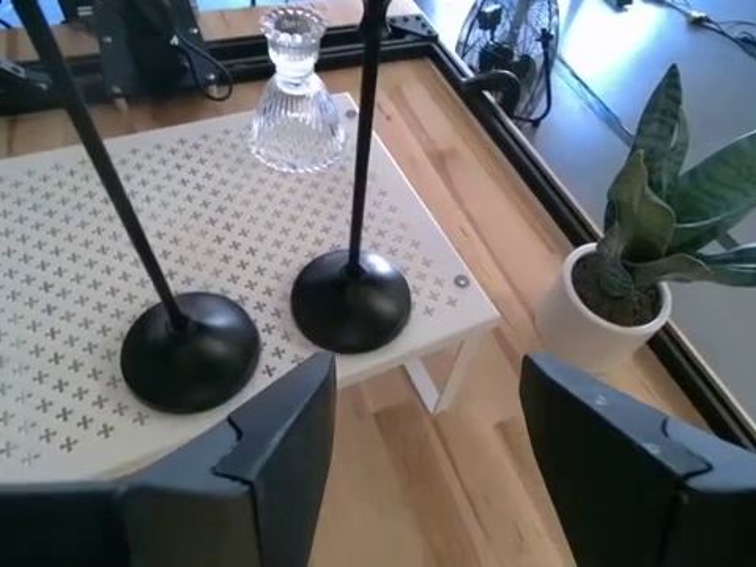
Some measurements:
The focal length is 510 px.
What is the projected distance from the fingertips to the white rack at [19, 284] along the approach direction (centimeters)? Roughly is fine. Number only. 17
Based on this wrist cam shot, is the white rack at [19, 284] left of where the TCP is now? Yes
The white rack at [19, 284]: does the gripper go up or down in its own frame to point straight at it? down
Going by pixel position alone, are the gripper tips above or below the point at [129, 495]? Above
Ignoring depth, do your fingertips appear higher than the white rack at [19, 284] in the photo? No
